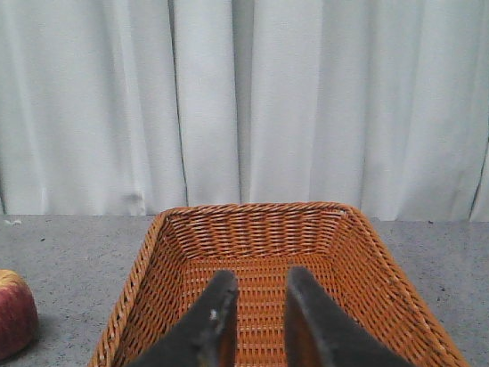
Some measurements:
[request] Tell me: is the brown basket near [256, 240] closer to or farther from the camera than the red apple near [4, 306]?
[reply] farther
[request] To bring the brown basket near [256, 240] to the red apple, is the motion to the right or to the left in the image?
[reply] left
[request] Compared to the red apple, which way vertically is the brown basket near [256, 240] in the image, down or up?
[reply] up
